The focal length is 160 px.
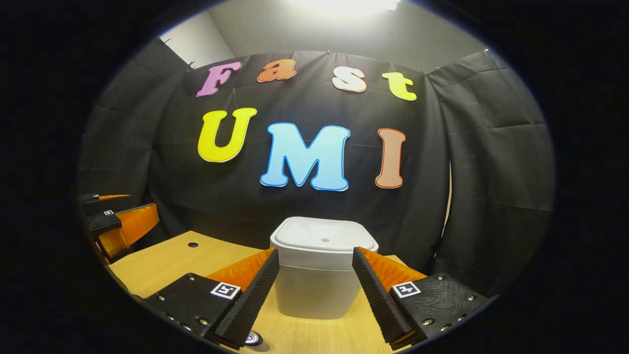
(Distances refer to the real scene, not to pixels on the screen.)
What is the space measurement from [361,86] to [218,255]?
1.084m

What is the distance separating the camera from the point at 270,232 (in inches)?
25.37

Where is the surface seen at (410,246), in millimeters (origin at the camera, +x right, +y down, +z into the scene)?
(488, 399, 635)

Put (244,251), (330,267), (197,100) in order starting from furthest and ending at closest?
(197,100), (244,251), (330,267)

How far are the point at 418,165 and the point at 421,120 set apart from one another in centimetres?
28.7

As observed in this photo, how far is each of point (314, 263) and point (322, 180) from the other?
40.6 cm

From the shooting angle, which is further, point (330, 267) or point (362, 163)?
point (362, 163)

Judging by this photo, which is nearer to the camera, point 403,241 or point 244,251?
point 244,251

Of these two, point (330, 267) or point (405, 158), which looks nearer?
point (330, 267)

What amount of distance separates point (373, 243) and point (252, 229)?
1.855 feet

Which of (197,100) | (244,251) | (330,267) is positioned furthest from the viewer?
(197,100)

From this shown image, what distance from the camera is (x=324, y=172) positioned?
0.607 m

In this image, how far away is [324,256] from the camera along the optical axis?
0.226 meters

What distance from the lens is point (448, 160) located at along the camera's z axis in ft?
1.923

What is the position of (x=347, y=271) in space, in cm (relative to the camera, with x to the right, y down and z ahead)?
(5.6, 18.3, 22.7)

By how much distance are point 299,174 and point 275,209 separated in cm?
19.6

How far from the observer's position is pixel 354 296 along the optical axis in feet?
0.779

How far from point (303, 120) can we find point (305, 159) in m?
0.199

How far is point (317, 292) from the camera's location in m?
0.235

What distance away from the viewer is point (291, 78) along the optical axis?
66.4cm

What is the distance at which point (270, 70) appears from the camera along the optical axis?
0.672 m

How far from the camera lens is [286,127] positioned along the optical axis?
2.047 ft

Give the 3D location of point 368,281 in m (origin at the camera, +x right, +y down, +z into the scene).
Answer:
(0.038, 0.084, 0.086)
